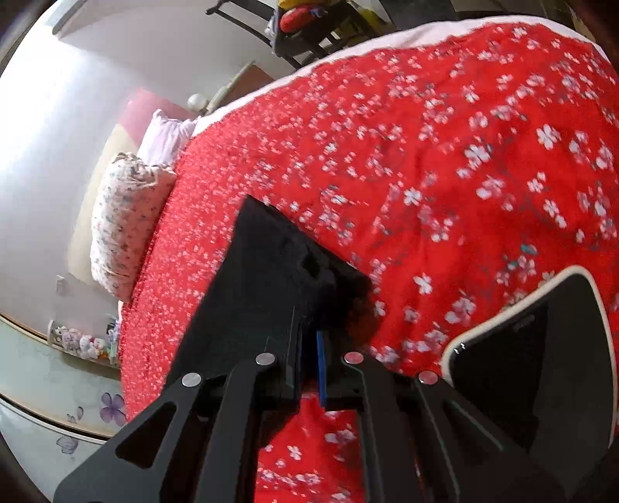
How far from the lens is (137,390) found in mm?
504

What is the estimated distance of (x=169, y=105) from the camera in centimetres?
119.8

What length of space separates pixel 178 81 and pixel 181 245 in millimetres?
1629

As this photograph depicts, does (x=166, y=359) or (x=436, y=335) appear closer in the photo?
(x=436, y=335)

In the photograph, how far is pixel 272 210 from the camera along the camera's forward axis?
218 mm

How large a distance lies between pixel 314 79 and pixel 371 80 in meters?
0.13

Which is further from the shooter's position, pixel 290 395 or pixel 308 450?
pixel 308 450

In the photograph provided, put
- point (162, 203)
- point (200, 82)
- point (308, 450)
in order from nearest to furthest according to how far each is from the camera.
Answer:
point (308, 450) → point (162, 203) → point (200, 82)

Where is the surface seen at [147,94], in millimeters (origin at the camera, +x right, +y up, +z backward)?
(-1146, 1101, -1094)

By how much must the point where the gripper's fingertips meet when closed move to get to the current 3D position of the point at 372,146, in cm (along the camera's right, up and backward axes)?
(4.4, 11.3, -2.8)

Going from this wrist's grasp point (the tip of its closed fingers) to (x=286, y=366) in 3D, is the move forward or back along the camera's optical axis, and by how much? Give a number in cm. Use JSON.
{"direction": "back", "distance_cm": 5.4}

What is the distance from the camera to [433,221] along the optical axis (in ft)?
0.31

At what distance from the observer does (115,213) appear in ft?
2.57

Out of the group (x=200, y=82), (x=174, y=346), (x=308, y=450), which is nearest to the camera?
(x=308, y=450)

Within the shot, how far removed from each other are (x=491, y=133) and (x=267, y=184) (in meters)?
0.22

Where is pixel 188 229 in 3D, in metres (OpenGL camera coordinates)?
(-0.252, 0.046, -0.446)

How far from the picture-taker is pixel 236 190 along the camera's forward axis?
31.8 centimetres

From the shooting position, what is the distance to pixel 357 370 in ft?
0.23

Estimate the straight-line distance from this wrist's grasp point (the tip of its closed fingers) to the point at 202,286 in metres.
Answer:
0.22

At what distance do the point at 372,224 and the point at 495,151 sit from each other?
0.08 m

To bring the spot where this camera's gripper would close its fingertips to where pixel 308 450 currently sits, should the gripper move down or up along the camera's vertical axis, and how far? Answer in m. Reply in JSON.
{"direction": "down", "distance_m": 0.071}

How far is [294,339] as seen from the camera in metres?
0.09

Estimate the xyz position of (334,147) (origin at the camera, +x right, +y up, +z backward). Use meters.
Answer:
(0.021, 0.089, -0.191)

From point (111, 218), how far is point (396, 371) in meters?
1.18

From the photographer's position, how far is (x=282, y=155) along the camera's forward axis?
0.26 meters

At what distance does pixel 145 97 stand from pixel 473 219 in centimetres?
191.5

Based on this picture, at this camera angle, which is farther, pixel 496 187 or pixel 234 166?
pixel 234 166
